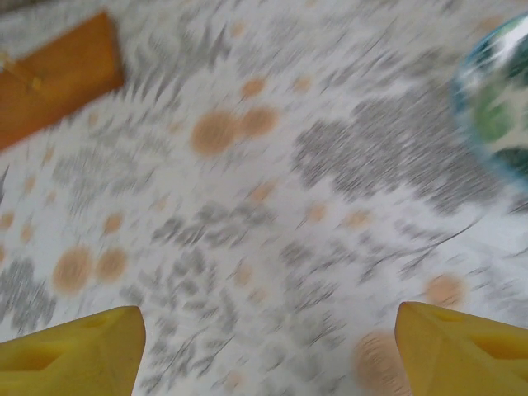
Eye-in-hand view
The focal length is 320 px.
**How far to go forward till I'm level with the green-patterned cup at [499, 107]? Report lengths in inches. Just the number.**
5.4

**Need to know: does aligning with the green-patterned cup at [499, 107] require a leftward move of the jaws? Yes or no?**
No

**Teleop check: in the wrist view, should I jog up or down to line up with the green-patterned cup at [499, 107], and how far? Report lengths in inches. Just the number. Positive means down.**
-1.5

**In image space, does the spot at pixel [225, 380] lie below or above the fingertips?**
Below

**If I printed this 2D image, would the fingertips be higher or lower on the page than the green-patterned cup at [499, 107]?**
Lower

